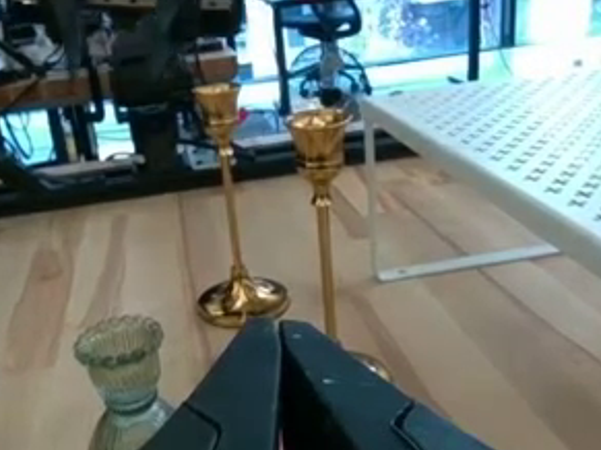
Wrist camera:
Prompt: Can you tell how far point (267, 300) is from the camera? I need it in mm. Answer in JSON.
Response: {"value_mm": 479}

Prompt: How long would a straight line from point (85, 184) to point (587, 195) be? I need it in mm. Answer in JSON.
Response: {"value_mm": 577}

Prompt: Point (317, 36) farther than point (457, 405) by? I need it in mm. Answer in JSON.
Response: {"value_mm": 3195}

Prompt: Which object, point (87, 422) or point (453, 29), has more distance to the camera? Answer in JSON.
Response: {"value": "point (453, 29)"}

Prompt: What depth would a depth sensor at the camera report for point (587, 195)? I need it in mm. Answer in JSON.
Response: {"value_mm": 269}

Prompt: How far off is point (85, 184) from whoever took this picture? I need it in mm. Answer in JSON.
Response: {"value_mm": 728}

